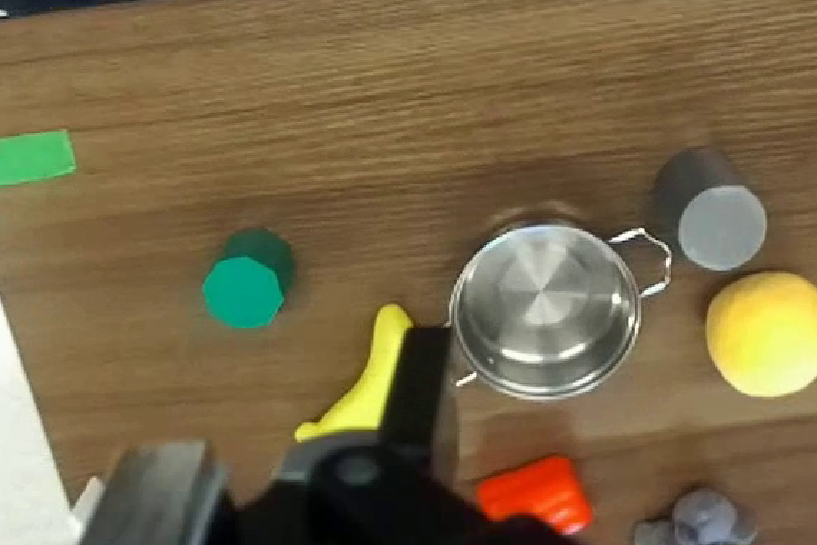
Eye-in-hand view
Question: Suppose a haze effect is added that grows stronger toward the bottom of the picture; which of the cylinder @ (713, 214) or the plush toy @ (703, 521) looks hazier?
Answer: the plush toy

Question: If a grasp were aimed at the exact centre of this view, on which side of the gripper would the pot @ (548, 309) be, left or right?
Answer: right

Question: In normalised coordinates running from -1 at the left edge to +1 at the right edge, is the cylinder @ (713, 214)'s horizontal coordinate positive or negative?
Answer: positive

